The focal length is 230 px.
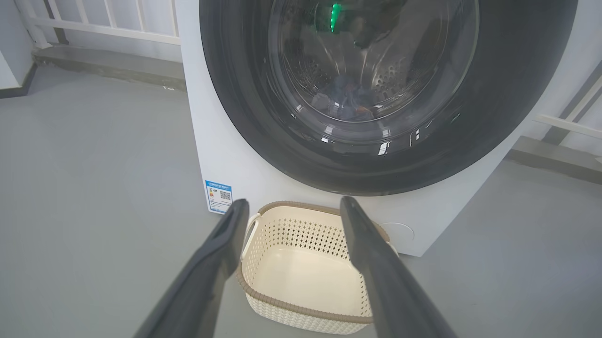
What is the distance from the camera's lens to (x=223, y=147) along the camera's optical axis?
1.591 feet

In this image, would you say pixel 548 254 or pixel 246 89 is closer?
pixel 246 89

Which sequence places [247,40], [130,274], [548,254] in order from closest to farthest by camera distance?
[247,40]
[130,274]
[548,254]

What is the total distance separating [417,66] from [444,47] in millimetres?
42

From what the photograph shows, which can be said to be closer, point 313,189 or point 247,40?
point 247,40

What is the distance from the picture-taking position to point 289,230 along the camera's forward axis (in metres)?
0.569

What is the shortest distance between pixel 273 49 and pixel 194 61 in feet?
0.459

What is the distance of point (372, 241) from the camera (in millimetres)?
72

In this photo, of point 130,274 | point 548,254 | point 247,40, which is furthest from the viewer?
point 548,254

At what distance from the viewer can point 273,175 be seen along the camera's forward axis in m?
0.512

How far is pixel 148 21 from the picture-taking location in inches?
42.56

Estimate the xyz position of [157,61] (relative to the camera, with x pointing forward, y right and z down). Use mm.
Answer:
(1220, -780, -552)

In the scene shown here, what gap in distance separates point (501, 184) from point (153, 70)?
1708mm

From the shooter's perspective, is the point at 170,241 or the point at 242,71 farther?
the point at 170,241

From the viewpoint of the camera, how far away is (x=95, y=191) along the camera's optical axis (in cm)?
61.8

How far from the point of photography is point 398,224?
1.791ft

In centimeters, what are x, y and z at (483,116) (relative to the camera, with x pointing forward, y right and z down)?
(32.7, 26.3, -6.9)

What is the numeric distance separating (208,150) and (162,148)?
413 mm

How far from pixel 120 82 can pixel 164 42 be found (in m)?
0.299

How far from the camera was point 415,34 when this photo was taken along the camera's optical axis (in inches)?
13.01

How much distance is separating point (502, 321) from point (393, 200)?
1.240 feet

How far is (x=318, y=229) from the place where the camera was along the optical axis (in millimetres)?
562

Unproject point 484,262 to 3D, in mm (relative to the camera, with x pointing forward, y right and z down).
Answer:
(630, 510, 277)
